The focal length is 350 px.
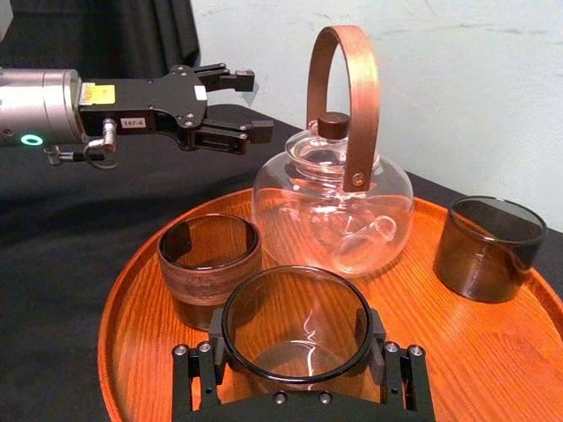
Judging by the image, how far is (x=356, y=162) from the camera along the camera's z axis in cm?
23.4

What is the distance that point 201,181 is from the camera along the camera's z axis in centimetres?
46.1

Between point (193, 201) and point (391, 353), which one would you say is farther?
point (193, 201)

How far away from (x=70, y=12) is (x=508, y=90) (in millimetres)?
895

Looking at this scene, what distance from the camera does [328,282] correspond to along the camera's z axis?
0.185 m

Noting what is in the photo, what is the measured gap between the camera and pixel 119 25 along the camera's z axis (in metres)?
0.847

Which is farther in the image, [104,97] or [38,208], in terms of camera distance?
[38,208]

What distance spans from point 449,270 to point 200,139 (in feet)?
0.746

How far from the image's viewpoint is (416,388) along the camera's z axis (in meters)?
0.139

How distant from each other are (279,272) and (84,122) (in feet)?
0.668

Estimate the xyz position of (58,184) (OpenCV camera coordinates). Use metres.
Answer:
(-0.303, -0.044, 0.463)

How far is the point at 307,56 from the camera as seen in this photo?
58.5cm

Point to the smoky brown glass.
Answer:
(294,308)

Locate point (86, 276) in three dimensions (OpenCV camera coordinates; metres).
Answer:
(-0.174, 0.053, 0.304)

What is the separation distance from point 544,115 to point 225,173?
0.368 meters

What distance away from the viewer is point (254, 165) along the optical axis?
50.1cm

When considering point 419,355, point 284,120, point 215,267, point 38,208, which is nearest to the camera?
point 419,355

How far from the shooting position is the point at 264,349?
0.194 metres
